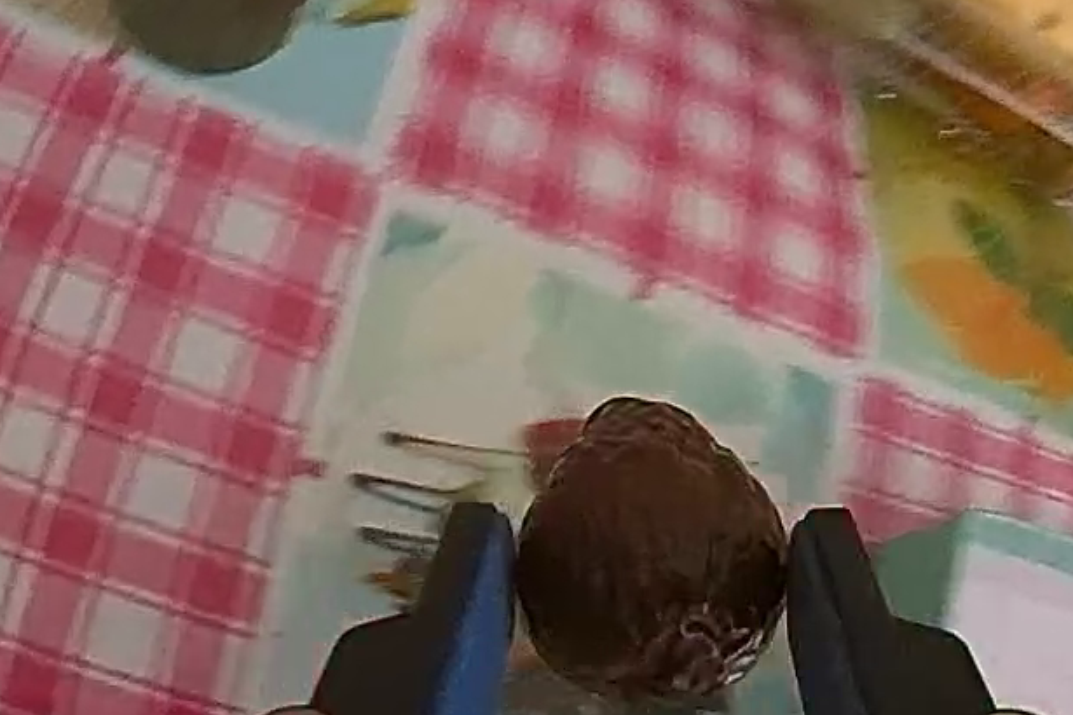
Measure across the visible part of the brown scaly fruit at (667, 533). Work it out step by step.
Real size ≈ 3.1 cm
Endpoints: (590, 689), (715, 439)
Size in pixels = sqrt((715 - 590)^2 + (689 - 439)^2) = 280 px
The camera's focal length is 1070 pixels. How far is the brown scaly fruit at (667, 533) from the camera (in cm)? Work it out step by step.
Depth = focal length * real size / size in pixels = 1070 * 3.1 / 280 = 11.8 cm
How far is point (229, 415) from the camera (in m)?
0.182
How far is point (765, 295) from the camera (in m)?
0.256
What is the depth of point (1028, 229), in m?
0.334
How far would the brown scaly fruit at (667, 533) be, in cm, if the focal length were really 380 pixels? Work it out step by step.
Depth = focal length * real size / size in pixels = 380 * 3.1 / 280 = 4.2 cm
